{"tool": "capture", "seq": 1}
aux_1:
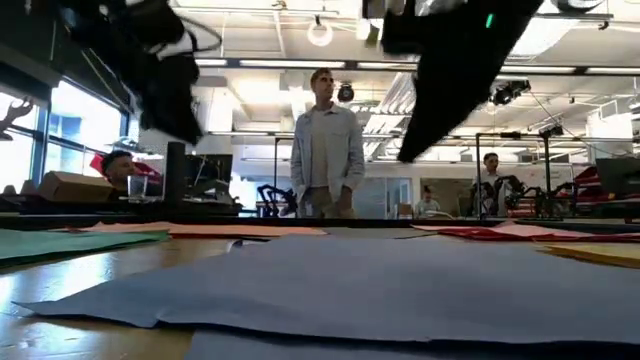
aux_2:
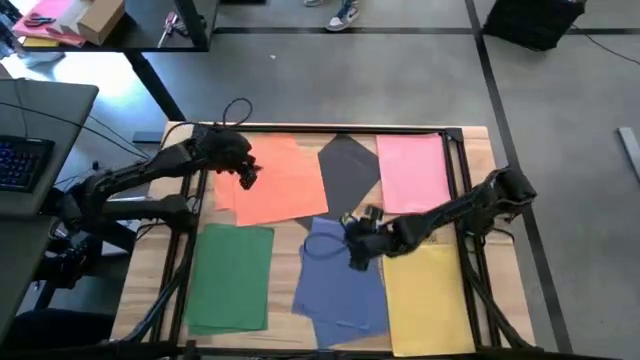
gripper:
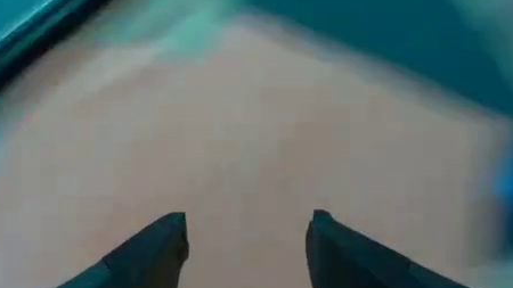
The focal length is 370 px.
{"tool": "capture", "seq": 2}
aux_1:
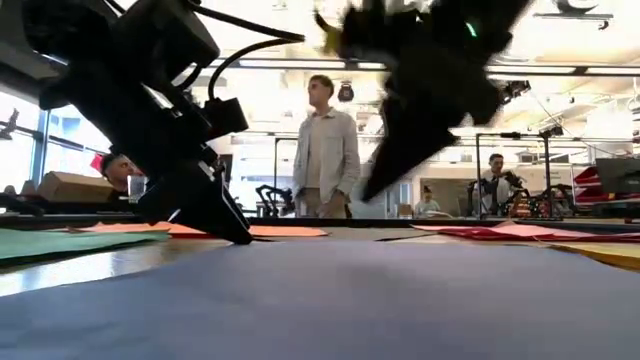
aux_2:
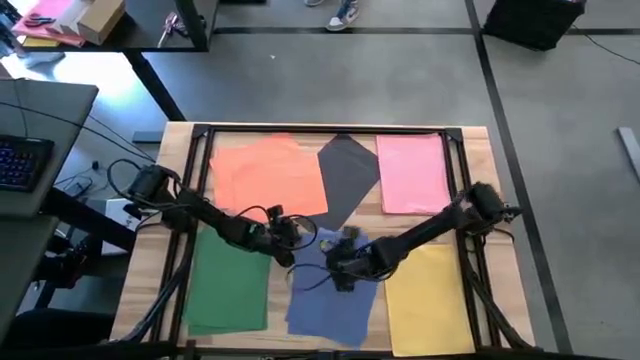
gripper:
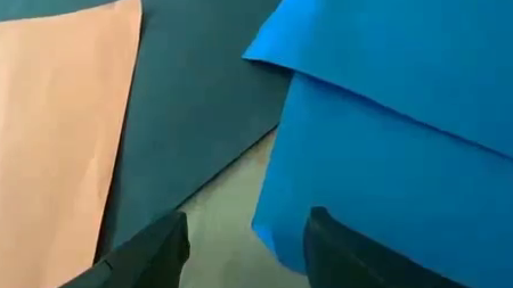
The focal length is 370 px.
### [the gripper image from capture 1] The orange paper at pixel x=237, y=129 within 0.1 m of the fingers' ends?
No

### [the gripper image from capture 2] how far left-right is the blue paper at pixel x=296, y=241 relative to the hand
0.015 m right

